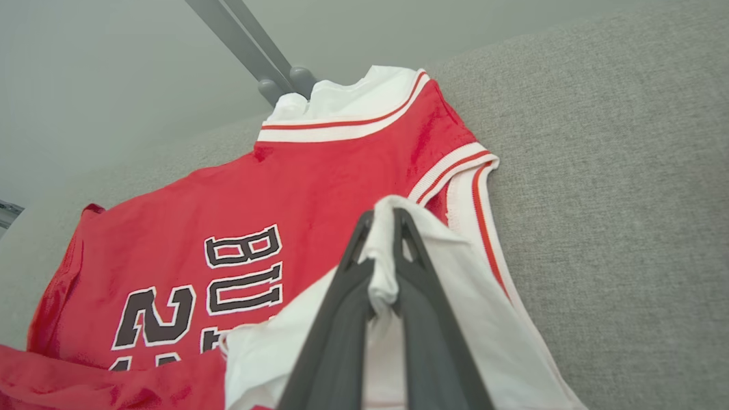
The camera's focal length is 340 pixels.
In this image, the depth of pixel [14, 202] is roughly 105 centimeters.
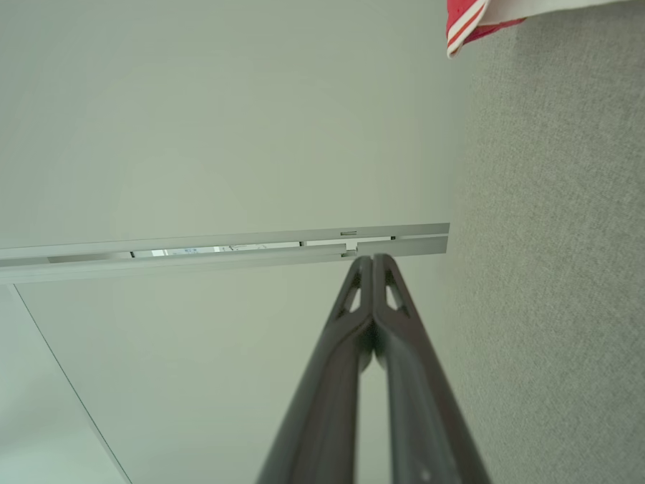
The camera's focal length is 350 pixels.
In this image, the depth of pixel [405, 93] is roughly 62 centimeters.
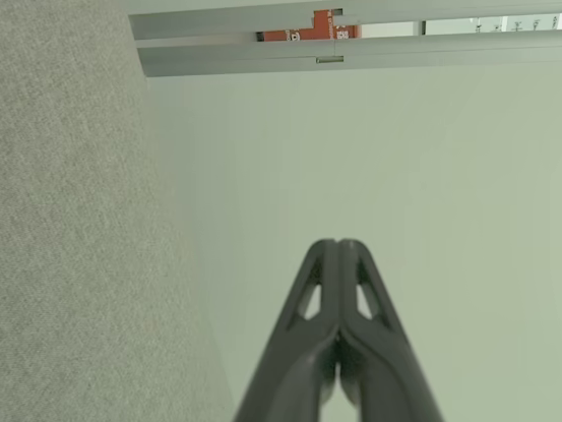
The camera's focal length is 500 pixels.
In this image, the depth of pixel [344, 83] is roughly 64 centimeters.
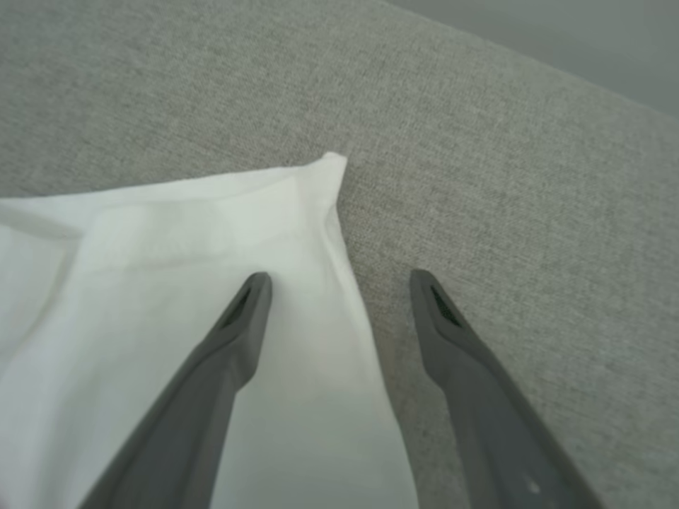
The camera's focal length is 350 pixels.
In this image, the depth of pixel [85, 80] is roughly 12 centimeters.
